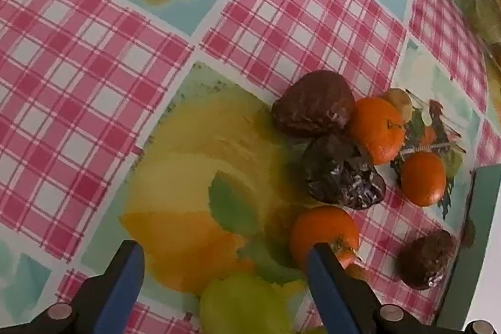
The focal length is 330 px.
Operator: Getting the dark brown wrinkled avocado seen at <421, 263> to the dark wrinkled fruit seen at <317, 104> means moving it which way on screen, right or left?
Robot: Left
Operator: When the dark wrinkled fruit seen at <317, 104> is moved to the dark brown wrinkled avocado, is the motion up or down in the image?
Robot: Down
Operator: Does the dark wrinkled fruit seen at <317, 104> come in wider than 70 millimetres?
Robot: Nope
